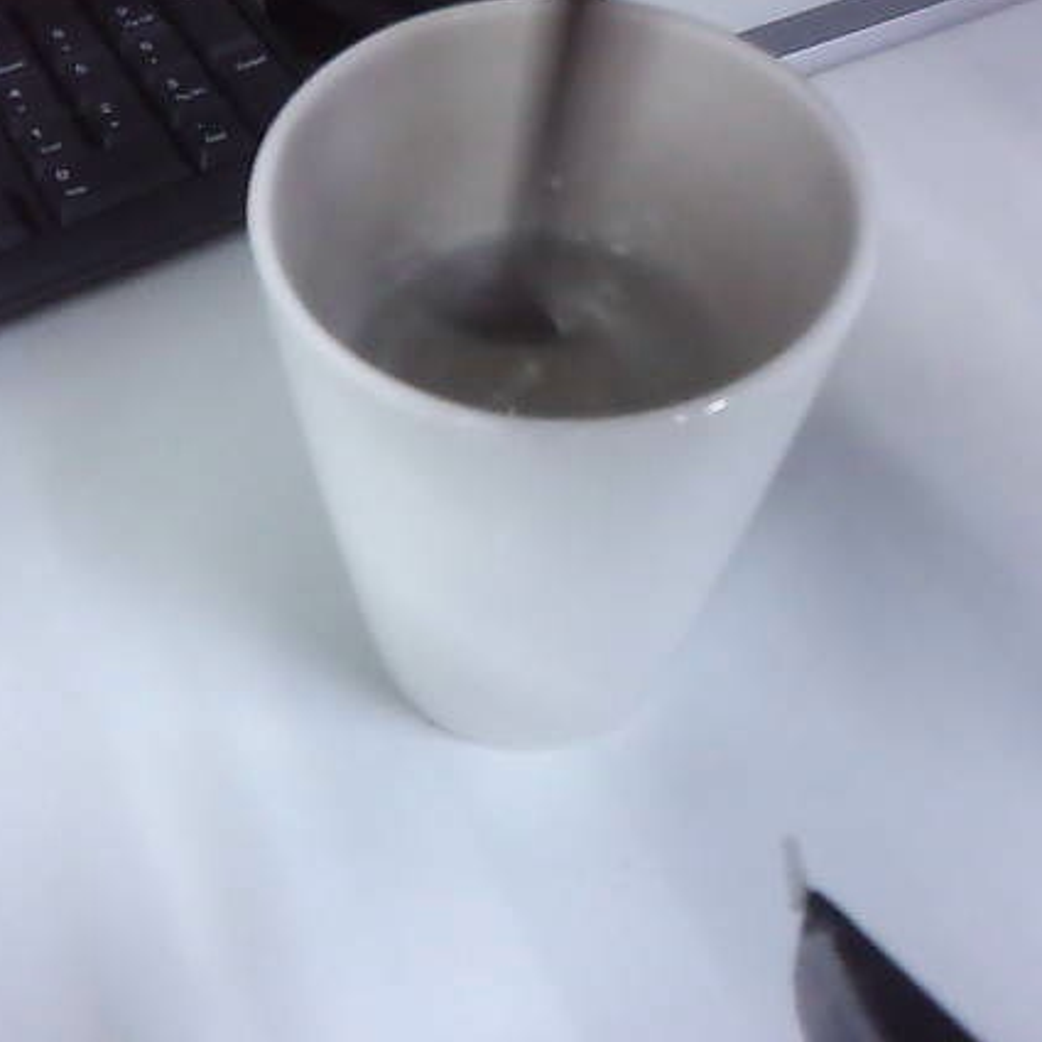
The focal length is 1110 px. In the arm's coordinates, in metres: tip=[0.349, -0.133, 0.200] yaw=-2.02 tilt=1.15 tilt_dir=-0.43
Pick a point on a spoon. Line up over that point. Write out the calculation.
Spoon: at (557, 140)
Spot straight below the gripper: below the picture
Offset right in the picture ≈ 0.019 m
Offset up in the picture ≈ 0.124 m
Picture right, in the arm's axes = (cos(yaw), sin(yaw)) = (cos(-2.02), sin(-2.02)) = (-0.434, -0.901)
Picture up, in the arm's axes = (-sin(yaw), cos(yaw)) = (0.901, -0.434)
Move = offset right * picture right + offset up * picture up = 0.019 * (-0.434, -0.901) + 0.124 * (0.901, -0.434) = (0.103, -0.071) m
New position = tip + move = (0.349, -0.133) + (0.103, -0.071) = (0.452, -0.204) m
Distance to move = sqrt(0.103^2 + (-0.071)^2) = 0.125 m
Lined up to begin with (within 0.02 m)? 0.125 >= 0.02, so no
